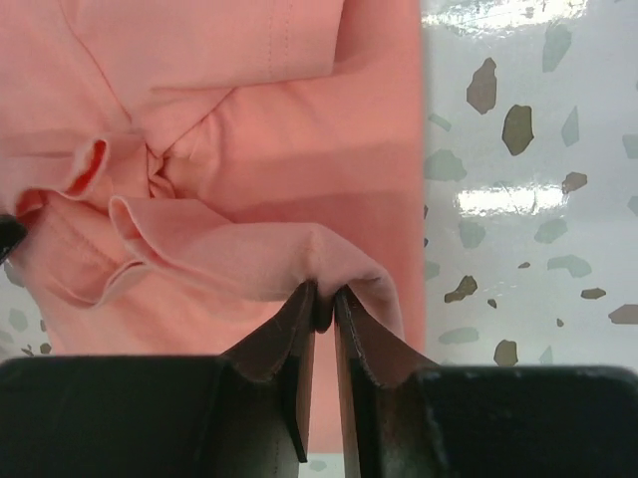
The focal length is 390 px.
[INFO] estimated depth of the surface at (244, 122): 181 millimeters
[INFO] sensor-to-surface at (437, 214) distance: 186 millimeters
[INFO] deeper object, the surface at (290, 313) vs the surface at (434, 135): the surface at (434, 135)
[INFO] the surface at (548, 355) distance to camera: 206 millimeters
